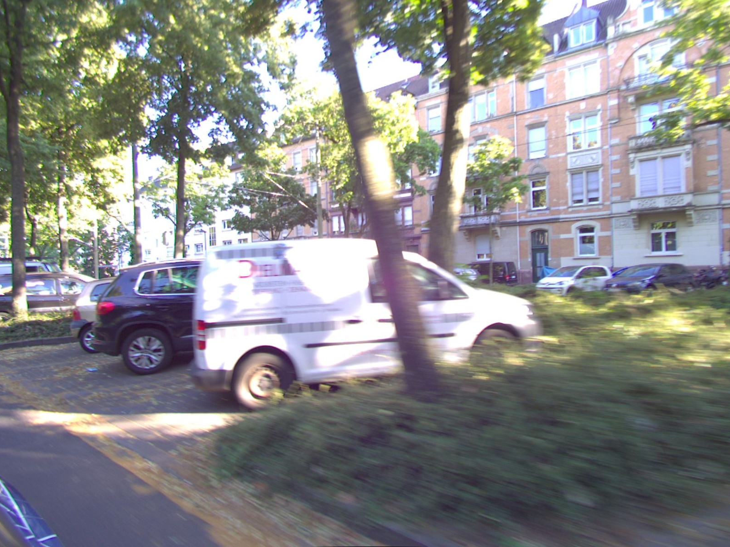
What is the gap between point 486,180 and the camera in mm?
36471

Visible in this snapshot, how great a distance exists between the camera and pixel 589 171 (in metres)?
31.9

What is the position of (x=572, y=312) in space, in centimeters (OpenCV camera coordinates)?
(324, 60, 706)

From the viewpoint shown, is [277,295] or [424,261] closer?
[277,295]

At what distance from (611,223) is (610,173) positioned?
10.8 feet

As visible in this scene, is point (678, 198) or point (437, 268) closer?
point (437, 268)

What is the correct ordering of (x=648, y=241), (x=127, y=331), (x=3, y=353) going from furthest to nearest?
(x=648, y=241) → (x=3, y=353) → (x=127, y=331)

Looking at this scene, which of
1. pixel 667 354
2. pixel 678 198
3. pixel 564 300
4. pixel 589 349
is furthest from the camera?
pixel 678 198

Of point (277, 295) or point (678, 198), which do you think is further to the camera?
point (678, 198)

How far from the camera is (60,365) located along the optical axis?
7.95 meters

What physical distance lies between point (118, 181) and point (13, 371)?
72.7ft

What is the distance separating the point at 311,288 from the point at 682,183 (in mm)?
30700

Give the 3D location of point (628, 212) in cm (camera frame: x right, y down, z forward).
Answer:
(1747, -392, 2997)

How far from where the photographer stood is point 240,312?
473cm

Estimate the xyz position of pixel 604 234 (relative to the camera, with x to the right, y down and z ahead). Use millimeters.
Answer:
(16539, -2596, 31293)

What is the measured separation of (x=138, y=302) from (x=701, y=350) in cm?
702

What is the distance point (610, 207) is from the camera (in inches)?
1219

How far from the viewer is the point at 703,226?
27.7 meters

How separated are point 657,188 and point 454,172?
1022 inches

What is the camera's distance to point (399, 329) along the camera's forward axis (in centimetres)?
498

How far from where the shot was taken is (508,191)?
806 inches

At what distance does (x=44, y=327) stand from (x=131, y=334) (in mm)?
5819

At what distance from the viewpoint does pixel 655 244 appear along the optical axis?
98.0ft
